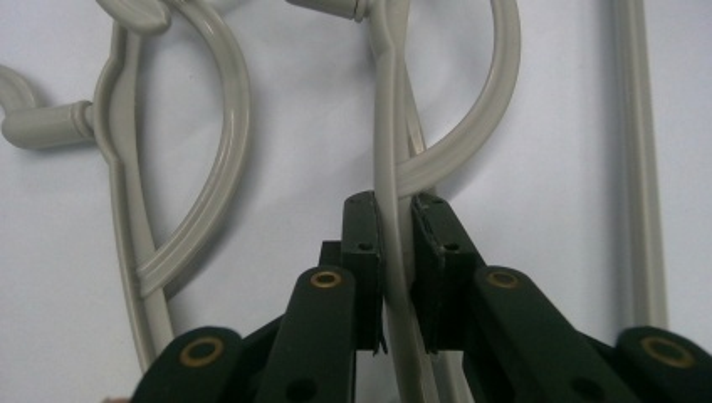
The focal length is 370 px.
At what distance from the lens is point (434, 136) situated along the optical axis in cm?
12.2

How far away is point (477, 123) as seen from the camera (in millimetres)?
106

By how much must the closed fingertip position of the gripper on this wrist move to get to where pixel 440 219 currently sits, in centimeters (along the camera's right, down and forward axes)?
(1.0, -0.3, -2.7)

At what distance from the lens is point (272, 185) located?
12.5cm

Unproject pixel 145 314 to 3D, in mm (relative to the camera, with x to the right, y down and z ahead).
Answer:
(-53, 29, 91)

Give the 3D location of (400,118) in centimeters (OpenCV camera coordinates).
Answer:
(1.3, -2.4, 10.6)

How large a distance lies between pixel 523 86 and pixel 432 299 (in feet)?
0.340

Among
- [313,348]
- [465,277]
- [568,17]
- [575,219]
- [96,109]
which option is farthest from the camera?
[568,17]

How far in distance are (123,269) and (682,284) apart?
6.45 inches

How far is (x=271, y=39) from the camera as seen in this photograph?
0.142 meters

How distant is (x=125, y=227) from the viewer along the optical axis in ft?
0.319

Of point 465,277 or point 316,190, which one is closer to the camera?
point 465,277

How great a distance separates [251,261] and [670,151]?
157mm

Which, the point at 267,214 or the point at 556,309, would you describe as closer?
the point at 556,309

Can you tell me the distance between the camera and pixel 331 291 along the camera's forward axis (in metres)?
0.067

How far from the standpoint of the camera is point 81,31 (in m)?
0.140

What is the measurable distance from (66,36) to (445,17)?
149 mm

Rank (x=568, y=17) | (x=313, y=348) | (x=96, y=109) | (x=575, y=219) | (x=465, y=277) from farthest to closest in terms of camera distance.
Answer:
(x=568, y=17) > (x=575, y=219) > (x=96, y=109) > (x=465, y=277) > (x=313, y=348)

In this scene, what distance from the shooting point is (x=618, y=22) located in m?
0.150

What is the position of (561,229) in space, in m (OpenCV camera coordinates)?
(0.071, 0.010, 0.126)

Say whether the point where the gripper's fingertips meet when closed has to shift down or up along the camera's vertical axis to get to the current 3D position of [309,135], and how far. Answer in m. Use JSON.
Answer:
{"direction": "up", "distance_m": 0.031}

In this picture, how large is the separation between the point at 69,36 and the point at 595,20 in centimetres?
21.2

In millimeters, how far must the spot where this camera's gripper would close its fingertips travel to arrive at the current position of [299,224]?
30

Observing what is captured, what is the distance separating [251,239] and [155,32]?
66 mm

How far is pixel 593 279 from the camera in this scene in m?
0.121

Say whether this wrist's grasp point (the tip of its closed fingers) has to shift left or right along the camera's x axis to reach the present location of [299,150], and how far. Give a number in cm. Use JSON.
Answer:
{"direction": "left", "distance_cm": 3.0}
